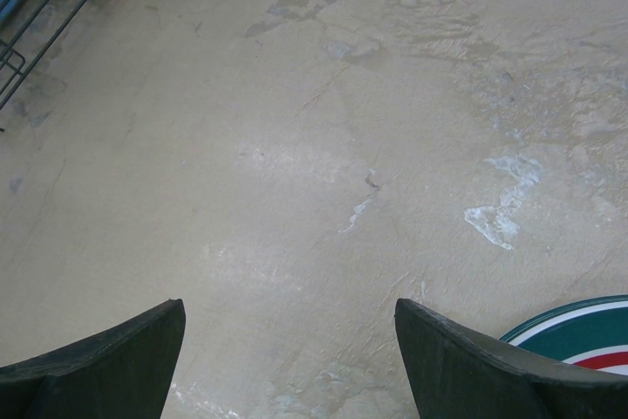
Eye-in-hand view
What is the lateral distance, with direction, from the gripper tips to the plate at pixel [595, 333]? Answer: Right 14.3 centimeters
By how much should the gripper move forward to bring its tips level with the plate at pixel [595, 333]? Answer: Around 0.5 centimeters
